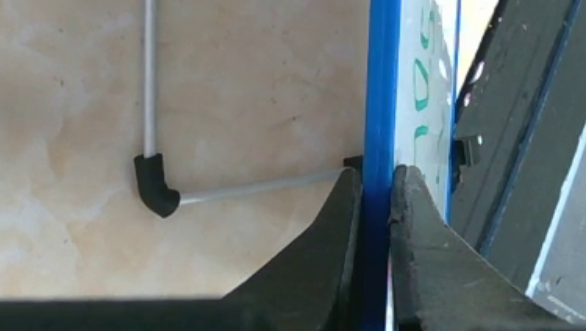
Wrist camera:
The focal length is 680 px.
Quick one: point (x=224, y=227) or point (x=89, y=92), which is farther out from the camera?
point (x=224, y=227)
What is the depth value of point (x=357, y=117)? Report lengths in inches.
13.0 inches
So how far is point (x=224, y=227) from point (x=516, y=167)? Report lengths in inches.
7.9 inches
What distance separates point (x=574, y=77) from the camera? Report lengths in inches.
17.0 inches
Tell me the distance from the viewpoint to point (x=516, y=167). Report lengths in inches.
16.0 inches
